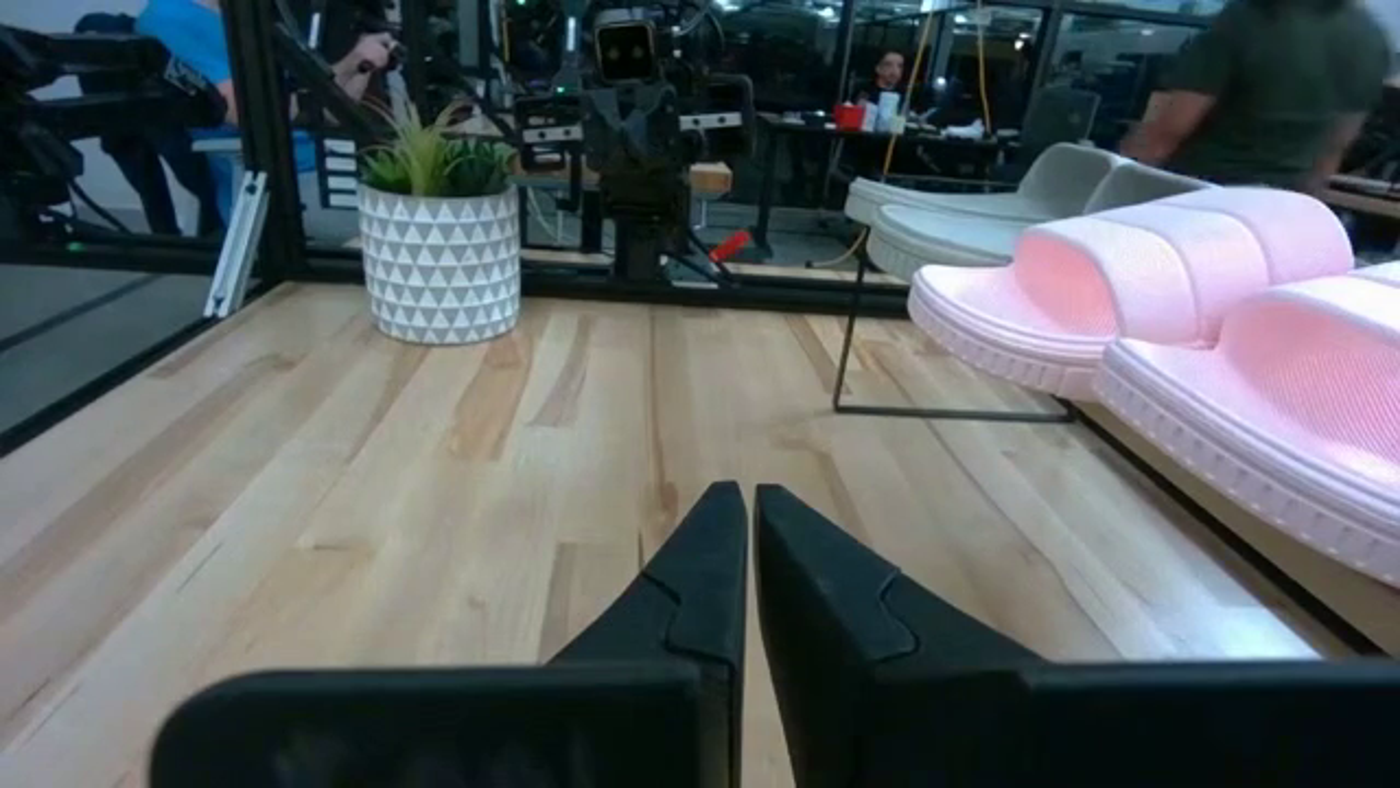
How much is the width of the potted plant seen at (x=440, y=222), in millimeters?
126 mm.
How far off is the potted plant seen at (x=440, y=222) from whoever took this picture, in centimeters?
56.4 cm.
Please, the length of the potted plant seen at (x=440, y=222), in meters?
0.179 m.
